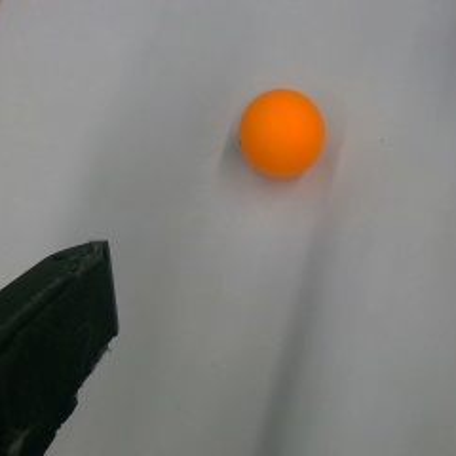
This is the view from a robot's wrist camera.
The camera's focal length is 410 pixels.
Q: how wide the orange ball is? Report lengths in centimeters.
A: 3.8
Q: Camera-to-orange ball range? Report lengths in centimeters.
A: 17.9
